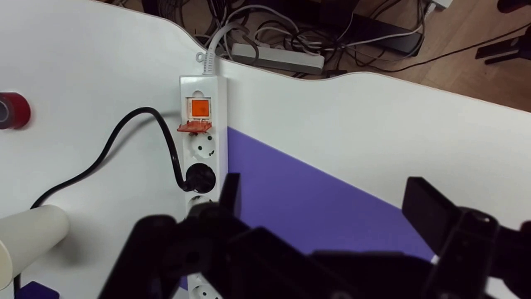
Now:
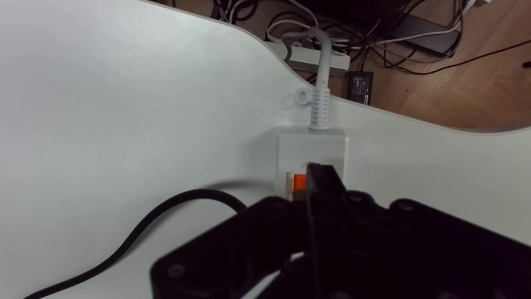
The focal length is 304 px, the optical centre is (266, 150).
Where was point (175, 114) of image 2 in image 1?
[134, 71]
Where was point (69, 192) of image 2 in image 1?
[75, 121]
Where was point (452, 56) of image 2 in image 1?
[417, 55]
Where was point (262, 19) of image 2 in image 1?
[252, 28]
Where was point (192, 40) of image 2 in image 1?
[142, 27]
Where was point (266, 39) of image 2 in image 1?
[255, 44]
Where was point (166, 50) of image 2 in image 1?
[128, 34]
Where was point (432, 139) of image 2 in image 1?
[283, 84]
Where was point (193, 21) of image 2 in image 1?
[142, 17]
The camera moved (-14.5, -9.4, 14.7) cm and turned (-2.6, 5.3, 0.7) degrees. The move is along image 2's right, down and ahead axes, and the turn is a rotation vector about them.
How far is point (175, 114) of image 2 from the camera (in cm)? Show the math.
Same point in image 1: (134, 71)
Lens distortion: small
With the camera's turn undone = (134, 71) rotated by (2.6, -5.3, -0.7) degrees = (96, 54)
Shift in x = 96 - 175 = -79 px
Pixels from centre = 96 - 266 = -170 px
Depth = (focal length · move right - pixels from centre · move ahead) / shift = (304 · (-14.5) - (-170) · 14.7) / (-79) = (-4408 - (-2499)) / (-79) = -1909 / (-79) = 24.2 cm
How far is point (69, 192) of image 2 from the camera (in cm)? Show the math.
Same point in image 1: (75, 121)
Lens distortion: small
With the camera's turn undone = (75, 121) rotated by (2.6, -5.3, -0.7) degrees = (32, 107)
Shift in y = 107 - 192 = -85 px
Pixels from centre = 107 - 150 = -43 px
Depth = (focal length · move down - pixels from centre · move ahead) / shift = (304 · (-9.4) - (-43) · 14.7) / (-85) = (-2857.6 - (-632.1)) / (-85) = -2225.5 / (-85) = 26.2 cm
